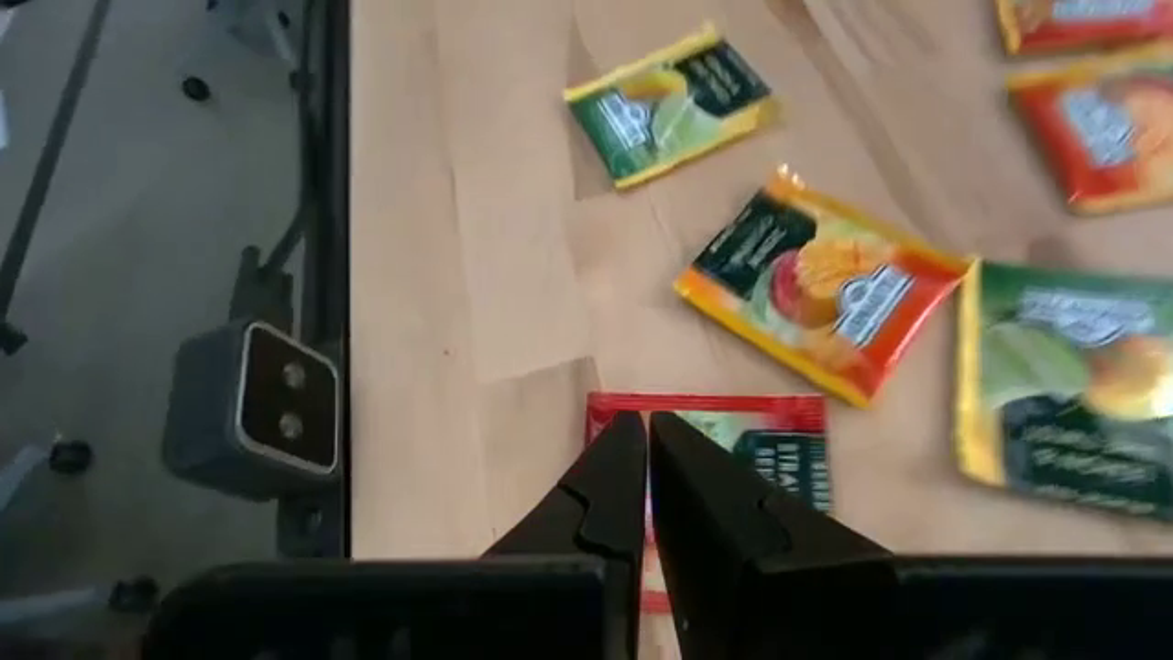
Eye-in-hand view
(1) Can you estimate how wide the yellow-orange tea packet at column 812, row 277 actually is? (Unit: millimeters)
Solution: 73
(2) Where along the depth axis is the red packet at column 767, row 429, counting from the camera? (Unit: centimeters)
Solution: 18.3
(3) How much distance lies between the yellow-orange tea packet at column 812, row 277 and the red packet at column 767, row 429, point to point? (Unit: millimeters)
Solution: 57
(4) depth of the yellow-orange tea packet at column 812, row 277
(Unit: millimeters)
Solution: 203
